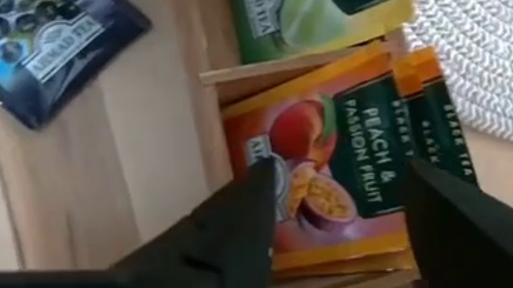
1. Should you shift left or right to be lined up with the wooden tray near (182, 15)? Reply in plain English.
Left, I think.
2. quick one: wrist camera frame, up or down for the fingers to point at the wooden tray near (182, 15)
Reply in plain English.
It's up.
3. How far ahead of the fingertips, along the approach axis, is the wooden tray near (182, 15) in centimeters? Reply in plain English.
Approximately 5.5 cm.
